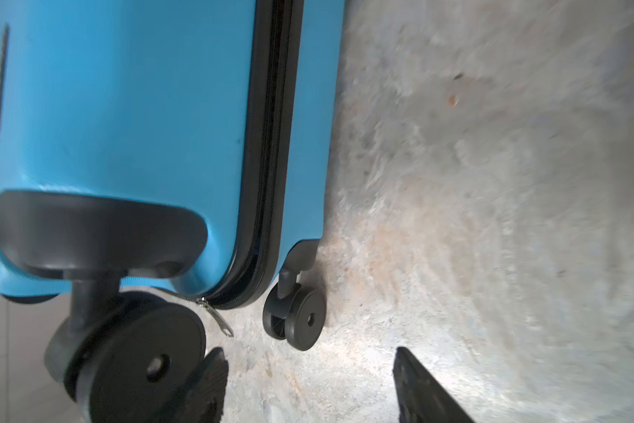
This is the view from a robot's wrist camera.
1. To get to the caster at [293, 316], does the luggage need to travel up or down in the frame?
Down.
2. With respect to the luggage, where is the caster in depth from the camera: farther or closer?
Farther.
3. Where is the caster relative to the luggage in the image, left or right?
Right.
